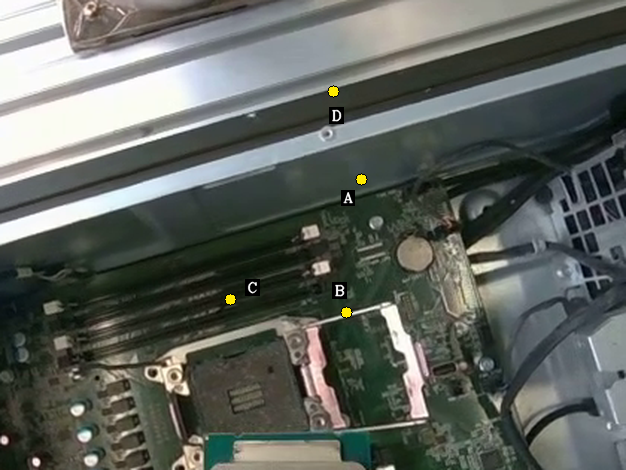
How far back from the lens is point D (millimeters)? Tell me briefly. Its depth is about 198 mm.
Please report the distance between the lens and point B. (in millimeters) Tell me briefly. Maybe 337 mm.
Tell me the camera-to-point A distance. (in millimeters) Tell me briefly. Somewhere near 315 mm.
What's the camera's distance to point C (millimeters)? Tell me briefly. Maybe 331 mm.
